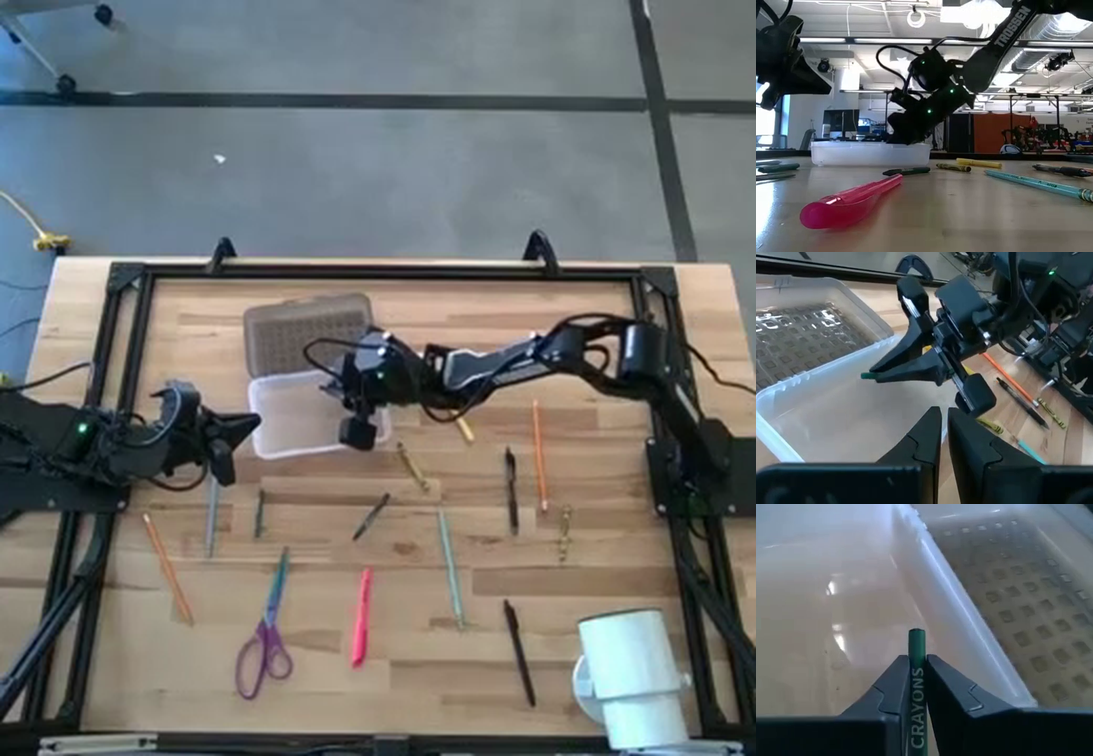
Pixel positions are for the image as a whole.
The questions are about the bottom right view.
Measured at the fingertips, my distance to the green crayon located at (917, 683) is 0.7 in.
